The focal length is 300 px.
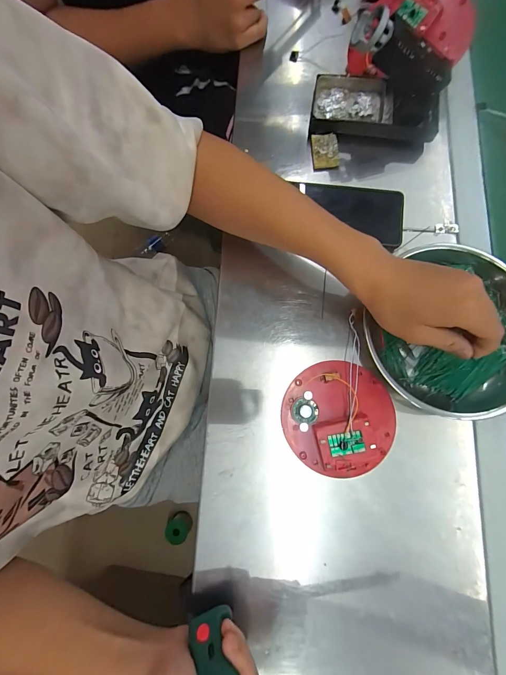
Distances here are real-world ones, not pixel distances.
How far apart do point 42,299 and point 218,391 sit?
1.754ft

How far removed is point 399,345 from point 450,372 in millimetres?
61

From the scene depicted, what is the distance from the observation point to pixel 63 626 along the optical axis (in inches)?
12.11

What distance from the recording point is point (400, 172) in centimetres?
44.1

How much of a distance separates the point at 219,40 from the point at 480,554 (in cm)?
74.3

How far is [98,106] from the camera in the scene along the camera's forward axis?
0.676ft

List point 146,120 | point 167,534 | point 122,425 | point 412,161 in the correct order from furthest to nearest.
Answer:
point 167,534, point 412,161, point 122,425, point 146,120

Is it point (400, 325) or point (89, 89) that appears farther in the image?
point (400, 325)

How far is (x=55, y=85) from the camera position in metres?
0.180

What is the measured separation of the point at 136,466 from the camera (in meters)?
0.421

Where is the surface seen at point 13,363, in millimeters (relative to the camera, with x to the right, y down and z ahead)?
(-158, 17, 202)

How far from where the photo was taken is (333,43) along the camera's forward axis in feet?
1.428

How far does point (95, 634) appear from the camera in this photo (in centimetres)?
30.3

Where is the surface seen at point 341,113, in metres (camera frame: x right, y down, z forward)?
(0.123, -0.310, 0.409)

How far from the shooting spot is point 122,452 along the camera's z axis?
427 millimetres

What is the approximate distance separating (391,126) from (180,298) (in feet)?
1.214

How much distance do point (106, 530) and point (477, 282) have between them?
1270 millimetres

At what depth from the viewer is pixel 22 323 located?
203 millimetres

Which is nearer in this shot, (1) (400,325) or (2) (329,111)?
(1) (400,325)

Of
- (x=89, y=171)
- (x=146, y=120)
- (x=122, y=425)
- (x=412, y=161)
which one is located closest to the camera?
(x=89, y=171)

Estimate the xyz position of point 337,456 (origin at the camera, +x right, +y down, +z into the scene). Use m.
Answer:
(0.089, 0.123, 0.322)

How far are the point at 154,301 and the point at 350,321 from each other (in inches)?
9.91
